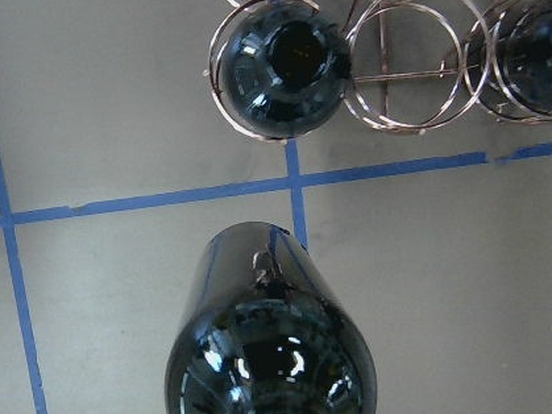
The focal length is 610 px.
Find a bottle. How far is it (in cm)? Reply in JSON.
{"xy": [286, 57], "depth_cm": 23.9}
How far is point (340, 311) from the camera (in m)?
0.207
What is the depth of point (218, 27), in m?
0.482
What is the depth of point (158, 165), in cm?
50.3
